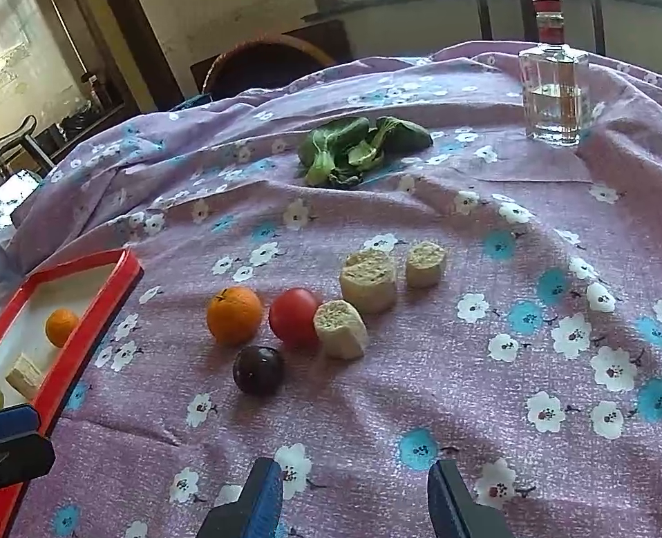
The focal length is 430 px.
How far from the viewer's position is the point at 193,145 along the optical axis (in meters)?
0.62

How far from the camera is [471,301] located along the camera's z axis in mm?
230

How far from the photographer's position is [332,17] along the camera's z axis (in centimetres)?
147.5

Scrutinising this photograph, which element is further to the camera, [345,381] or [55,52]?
[55,52]

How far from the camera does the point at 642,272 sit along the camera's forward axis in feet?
0.69

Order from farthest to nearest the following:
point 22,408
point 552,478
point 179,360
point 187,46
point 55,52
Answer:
point 187,46 > point 55,52 > point 179,360 > point 22,408 > point 552,478

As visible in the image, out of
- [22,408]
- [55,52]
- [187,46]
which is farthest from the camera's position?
[187,46]

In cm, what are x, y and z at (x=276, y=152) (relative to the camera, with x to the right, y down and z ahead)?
(-6.5, -14.1, 49.6)

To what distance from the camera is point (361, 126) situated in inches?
16.06

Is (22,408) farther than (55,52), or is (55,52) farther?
(55,52)

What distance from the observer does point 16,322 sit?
40.3cm

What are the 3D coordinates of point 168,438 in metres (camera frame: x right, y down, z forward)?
(-0.095, 0.093, 0.218)

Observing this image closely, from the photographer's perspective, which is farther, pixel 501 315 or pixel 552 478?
pixel 501 315

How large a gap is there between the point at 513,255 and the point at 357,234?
0.11 metres

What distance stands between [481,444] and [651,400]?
8.8 cm

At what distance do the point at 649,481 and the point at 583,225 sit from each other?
181mm

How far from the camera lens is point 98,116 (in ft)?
4.68

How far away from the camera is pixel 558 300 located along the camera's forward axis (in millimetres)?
211

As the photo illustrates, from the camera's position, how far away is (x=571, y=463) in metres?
0.14

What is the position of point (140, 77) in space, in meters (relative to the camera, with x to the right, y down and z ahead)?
(-0.845, -0.909, 1.654)

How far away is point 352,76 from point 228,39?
1.26 meters

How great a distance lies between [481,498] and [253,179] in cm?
35.6

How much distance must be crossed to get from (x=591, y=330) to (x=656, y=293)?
0.06 meters
